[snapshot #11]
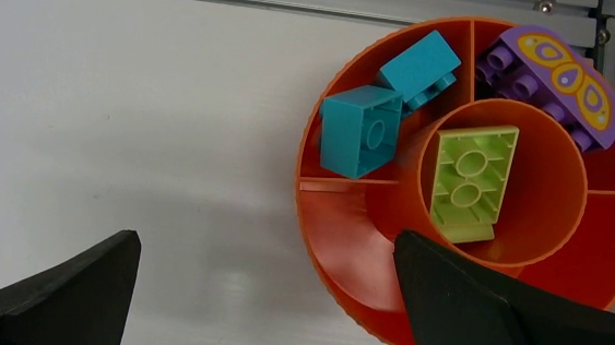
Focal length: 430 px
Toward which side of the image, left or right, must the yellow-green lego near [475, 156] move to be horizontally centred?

left

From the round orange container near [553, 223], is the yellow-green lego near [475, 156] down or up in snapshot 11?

up

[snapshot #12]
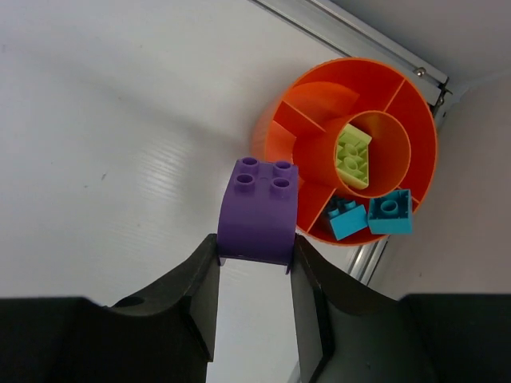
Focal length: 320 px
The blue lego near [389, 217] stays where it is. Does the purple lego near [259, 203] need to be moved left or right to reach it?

right

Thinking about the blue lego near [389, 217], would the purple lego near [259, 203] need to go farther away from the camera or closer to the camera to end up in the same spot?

farther

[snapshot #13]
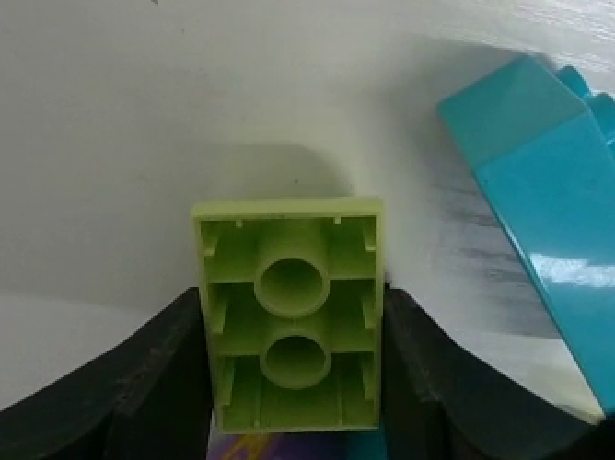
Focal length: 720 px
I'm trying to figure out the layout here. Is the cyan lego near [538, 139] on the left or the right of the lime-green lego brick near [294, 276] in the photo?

right

